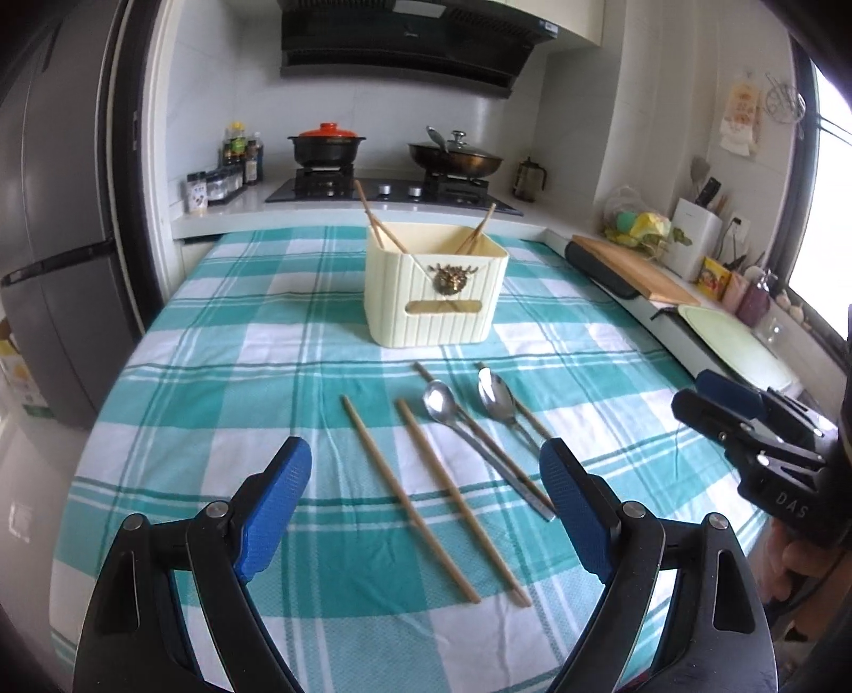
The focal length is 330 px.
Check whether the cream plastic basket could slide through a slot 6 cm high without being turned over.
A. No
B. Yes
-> A
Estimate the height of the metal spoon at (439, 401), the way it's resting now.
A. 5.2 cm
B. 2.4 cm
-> B
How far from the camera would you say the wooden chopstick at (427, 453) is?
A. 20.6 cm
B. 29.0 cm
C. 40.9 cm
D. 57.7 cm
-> B
